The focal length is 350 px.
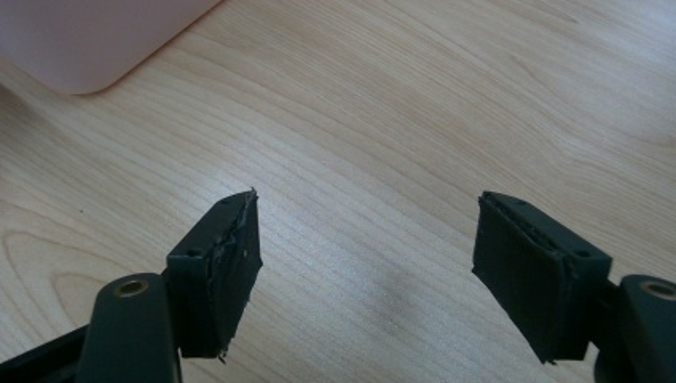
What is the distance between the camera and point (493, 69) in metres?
0.20

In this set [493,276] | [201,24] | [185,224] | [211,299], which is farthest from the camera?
[201,24]

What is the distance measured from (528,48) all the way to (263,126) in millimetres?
164

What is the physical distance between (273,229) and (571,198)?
0.14m

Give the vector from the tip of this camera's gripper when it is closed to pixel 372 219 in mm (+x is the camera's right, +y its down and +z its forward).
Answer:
(7, 4, 41)

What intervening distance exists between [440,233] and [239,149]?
0.10 m

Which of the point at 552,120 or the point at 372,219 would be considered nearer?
the point at 372,219

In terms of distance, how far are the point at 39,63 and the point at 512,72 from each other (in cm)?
23.3

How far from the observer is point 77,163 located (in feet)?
0.50

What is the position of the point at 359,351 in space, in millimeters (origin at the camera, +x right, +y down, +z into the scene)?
(9, 61, 131)

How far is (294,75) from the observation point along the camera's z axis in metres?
0.18

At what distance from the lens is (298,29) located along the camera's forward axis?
0.20m

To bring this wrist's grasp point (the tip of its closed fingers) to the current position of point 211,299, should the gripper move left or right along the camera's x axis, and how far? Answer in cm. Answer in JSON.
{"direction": "left", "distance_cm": 3.3}

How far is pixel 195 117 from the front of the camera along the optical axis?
16.6 centimetres

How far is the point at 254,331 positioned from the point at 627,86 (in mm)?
242

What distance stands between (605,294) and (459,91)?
142mm

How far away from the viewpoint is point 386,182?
161 millimetres

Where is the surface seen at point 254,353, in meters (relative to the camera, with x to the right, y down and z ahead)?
(-0.030, 0.060, 0.127)

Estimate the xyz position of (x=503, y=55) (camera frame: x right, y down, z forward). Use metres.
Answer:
(0.098, -0.080, 0.202)

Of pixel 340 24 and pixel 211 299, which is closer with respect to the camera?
pixel 211 299

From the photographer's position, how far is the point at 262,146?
0.535 feet

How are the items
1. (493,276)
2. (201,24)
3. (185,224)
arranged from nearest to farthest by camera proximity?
(493,276), (185,224), (201,24)

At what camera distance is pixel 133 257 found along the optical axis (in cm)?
13.7

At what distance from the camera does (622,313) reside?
0.06 meters

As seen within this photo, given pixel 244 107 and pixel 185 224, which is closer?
pixel 185 224

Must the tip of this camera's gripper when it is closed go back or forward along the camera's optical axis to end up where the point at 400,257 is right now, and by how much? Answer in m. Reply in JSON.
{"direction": "forward", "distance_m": 0.035}

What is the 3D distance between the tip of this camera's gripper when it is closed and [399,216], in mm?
47
